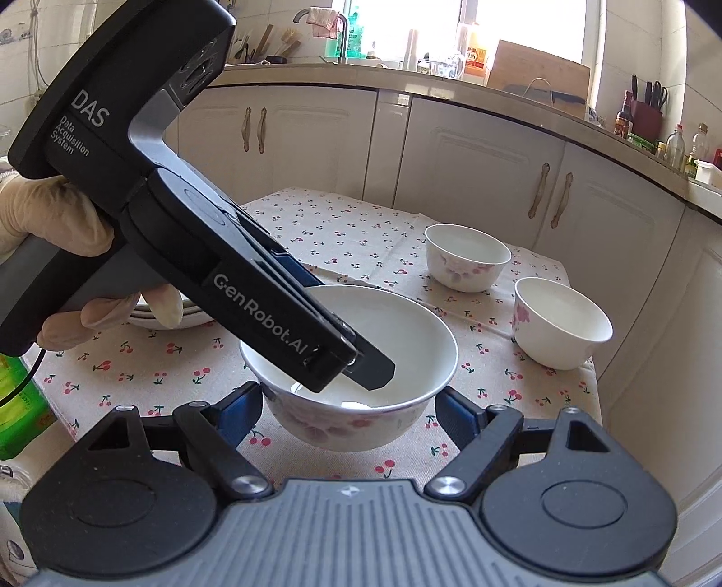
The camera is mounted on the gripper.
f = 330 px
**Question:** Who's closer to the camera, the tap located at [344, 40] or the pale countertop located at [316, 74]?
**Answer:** the pale countertop

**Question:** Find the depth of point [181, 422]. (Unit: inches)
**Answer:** 3.1 in

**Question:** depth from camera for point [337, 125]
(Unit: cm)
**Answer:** 78.9 cm

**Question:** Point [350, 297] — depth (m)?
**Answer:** 0.186 m

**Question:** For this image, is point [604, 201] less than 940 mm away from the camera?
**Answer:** yes

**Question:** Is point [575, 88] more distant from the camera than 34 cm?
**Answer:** yes

